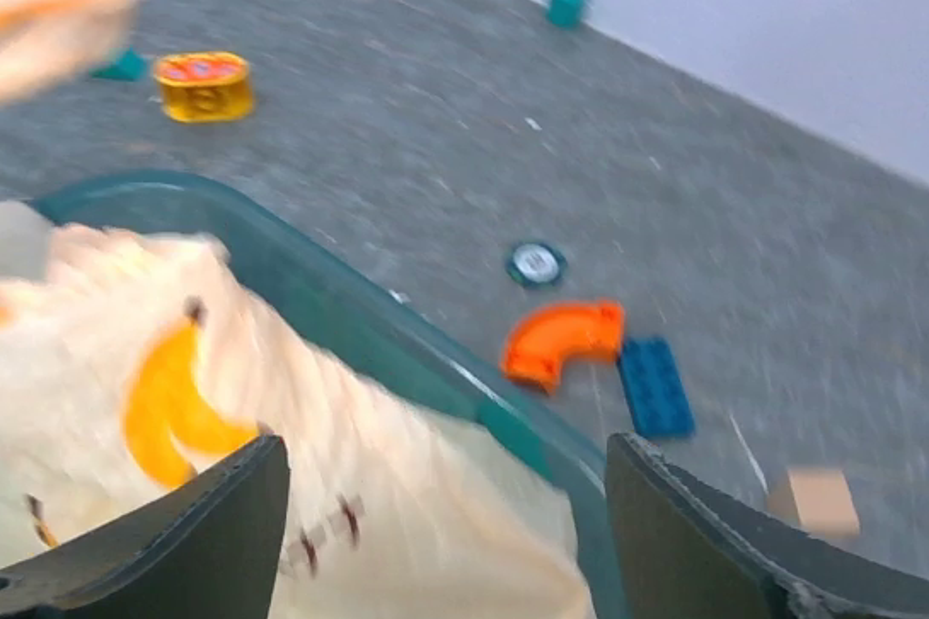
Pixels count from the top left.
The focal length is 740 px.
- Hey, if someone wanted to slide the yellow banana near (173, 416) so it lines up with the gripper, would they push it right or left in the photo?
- right
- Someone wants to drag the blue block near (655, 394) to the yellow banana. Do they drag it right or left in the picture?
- left
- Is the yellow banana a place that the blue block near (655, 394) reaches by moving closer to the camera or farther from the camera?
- closer
